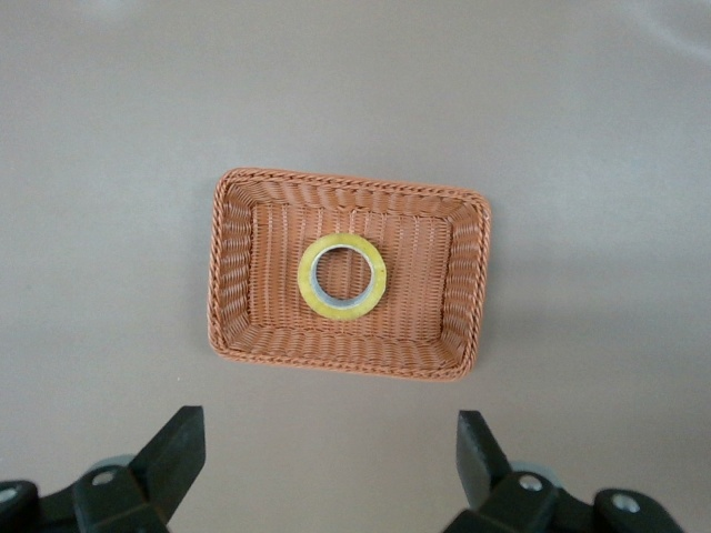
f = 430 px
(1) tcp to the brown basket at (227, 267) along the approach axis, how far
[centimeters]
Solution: Estimated 39.8 centimeters.
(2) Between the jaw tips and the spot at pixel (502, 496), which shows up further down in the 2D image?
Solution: The spot at pixel (502, 496) is further down in the 2D image.
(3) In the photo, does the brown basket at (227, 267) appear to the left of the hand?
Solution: Yes.
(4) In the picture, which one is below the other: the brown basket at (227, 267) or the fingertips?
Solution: In the picture, the fingertips are below the brown basket at (227, 267).
